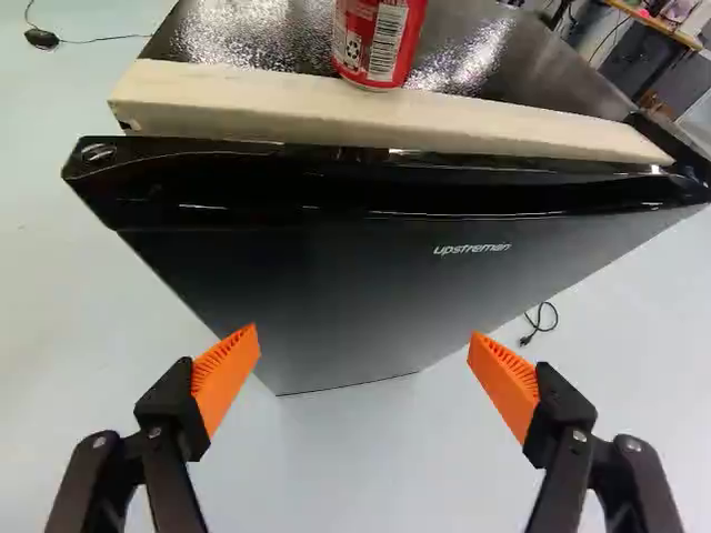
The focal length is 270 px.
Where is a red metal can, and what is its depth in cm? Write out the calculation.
Pixel: (377, 38)
Edges: (333, 44), (416, 44)
Span in pixels = 416 - 333 = 83 px
True span ≈ 5.4 cm
Distance from the camera = focal length · true span / span in pixels = 270 · 5.4 / 83 = 17.6 cm
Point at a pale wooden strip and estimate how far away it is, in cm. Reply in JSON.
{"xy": [257, 106], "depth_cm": 15.9}
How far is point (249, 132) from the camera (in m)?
0.165
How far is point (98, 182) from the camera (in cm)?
13.2
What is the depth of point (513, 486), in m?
0.797
